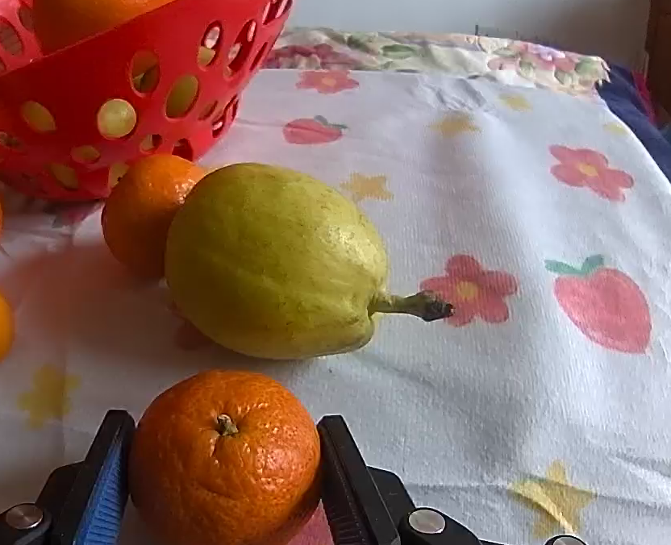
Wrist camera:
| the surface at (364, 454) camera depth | 13.4 centimeters |
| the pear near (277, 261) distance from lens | 12.6 centimeters |
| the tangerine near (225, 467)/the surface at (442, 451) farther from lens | the surface at (442, 451) |
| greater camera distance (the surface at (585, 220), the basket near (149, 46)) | the surface at (585, 220) |
